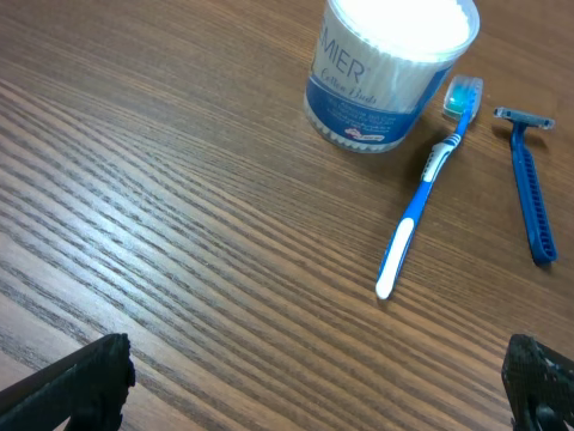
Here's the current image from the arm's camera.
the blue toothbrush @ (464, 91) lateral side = Right.
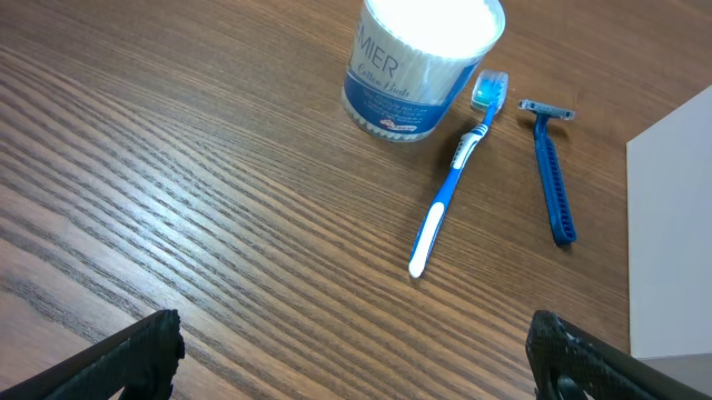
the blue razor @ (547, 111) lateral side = Right.
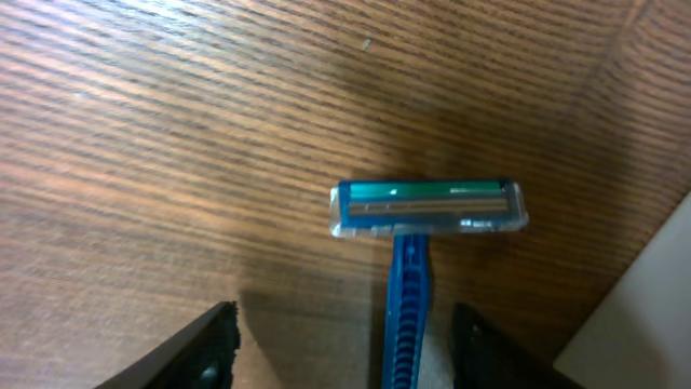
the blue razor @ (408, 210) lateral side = Right.
